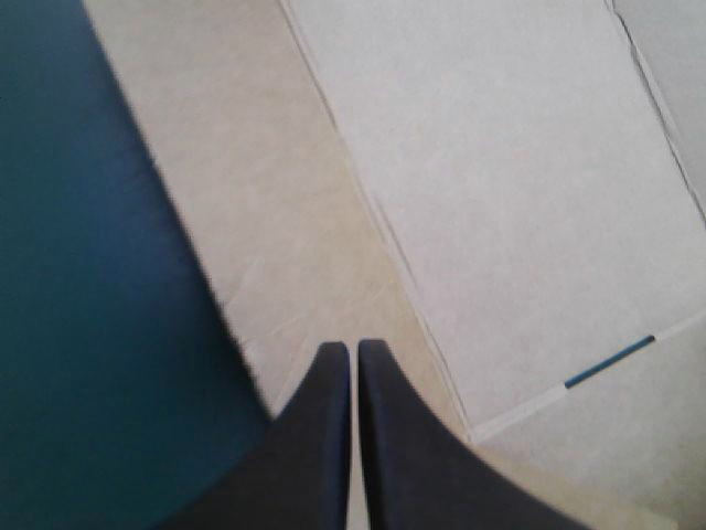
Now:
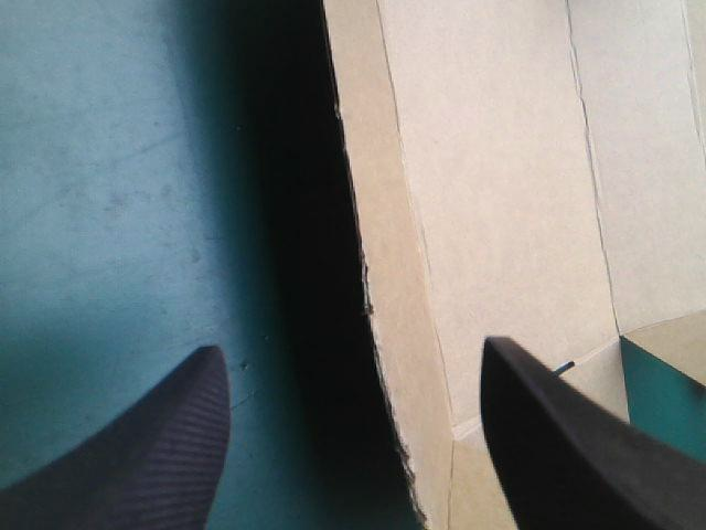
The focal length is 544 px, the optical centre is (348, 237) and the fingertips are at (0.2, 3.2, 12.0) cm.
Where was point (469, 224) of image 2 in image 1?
[456, 207]
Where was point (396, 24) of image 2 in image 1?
[313, 23]
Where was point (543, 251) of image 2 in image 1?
[582, 213]
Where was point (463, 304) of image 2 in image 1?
[463, 296]
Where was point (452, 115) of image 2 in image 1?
[409, 95]
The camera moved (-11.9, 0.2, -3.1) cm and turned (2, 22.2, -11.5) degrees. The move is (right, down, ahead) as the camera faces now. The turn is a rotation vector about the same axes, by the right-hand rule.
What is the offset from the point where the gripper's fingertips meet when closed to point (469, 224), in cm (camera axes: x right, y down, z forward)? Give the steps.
Match in image 1: (456, 207)
Lens distortion: small
Without the rotation = (456, 207) rotated by (-2, -22.2, 11.5) degrees = (246, 227)
Disparity in x = 246 - 469 = -223 px
Pixels from centre = 246 - 348 = -102 px
Depth = (focal length * move right - pixels from centre * move ahead) / disparity = (544 * (-11.9) - (-102) * (-3.1)) / (-223) = (-6473.6 - 316.2) / (-223) = -6789.8 / (-223) = 30.4 cm
Right of the camera = (x - centre x) * depth / focal length = (469 - 348) * 30.4 / 544 = 6.8 cm
Down from the camera = (y - centre y) * depth / focal length = (224 - 237) * 30.4 / 544 = -0.7 cm
From the fingertips = (right, down, depth) - fingertips = (6.8, -0.7, 30.4) - (0.2, 3.2, 12.0) = (6.6, -3.9, 18.4) cm
Would closing now pinch that exact spot? no
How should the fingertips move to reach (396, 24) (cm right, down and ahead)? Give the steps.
Match in image 1: (313, 23)
Lens distortion: small
Without the rotation = (313, 23) rotated by (-2, -22.2, 11.5) degrees = (136, 1)
Disparity in x = 136 - 396 = -260 px
Pixels from centre = 136 - 348 = -212 px
Depth = (focal length * move right - pixels from centre * move ahead) / disparity = (544 * (-11.9) - (-212) * (-3.1)) / (-260) = (-6473.6 - 657.2) / (-260) = -7130.8 / (-260) = 27.4 cm
Right of the camera = (x - centre x) * depth / focal length = (396 - 348) * 27.4 / 544 = 2.4 cm
Down from the camera = (y - centre y) * depth / focal length = (24 - 237) * 27.4 / 544 = -10.7 cm
From the fingertips = (right, down, depth) - fingertips = (2.4, -10.7, 27.4) - (0.2, 3.2, 12.0) = (2.2, -13.9, 15.4) cm
Would closing now pinch that exact spot? no
